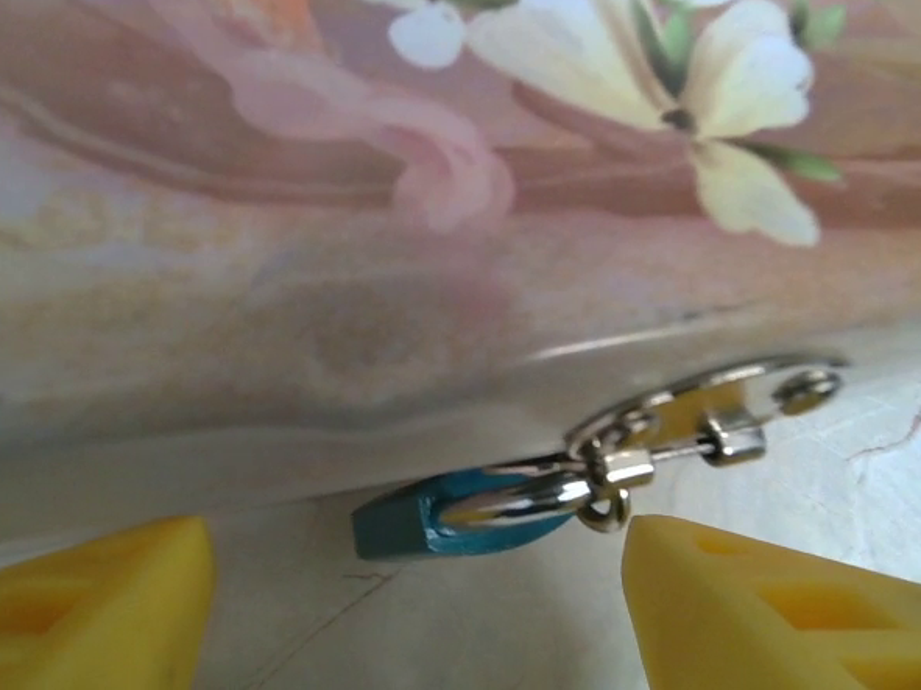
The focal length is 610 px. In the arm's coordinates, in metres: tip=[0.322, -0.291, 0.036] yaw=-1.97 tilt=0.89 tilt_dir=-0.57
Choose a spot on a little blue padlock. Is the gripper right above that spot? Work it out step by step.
Little blue padlock: at (396, 527)
Going straight down, the gripper lands at: (418, 549)
Gap right in the image ~ -0.003 m
Gap up in the image ~ 0.004 m
Image right, in the arm's axes = (cos(yaw), sin(yaw)) = (cos(-1.97), sin(-1.97)) = (-0.389, -0.921)
Image up, in the arm's axes = (-sin(yaw), cos(yaw)) = (0.921, -0.389)
Move = gap right * image right + gap up * image up = -0.003 * (-0.389, -0.921) + 0.004 * (0.921, -0.389) = (0.005, 0.001) m
Target = tip + move = (0.322, -0.291) + (0.005, 0.001) = (0.327, -0.290) m
Length of the move = sqrt(0.005**2 + 0.001**2) = 0.005 m
Lined up (within 0.02 m)? 0.005 < 0.02, so yes
